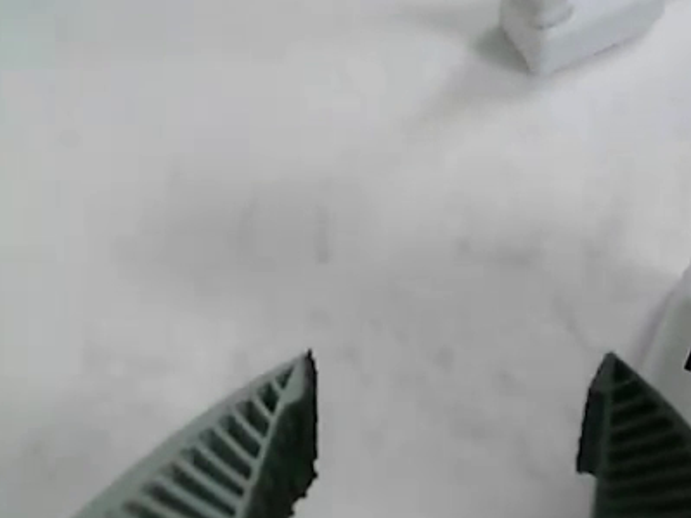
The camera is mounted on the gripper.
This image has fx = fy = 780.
The range from the camera to the spot at (641, 284) is 22 cm.
In this image, the depth of the spot at (475, 227) is roughly 24 cm.
The distance between the lens and the spot at (123, 222) is 26 cm.
Of the spot at (203, 125) and the spot at (593, 316), the more remote from the camera is the spot at (203, 125).
Given the spot at (310, 99) and the spot at (271, 494), the farther one from the lens is the spot at (310, 99).
The straight-line distance between the spot at (641, 284) and the spot at (475, 227) is 5 cm.
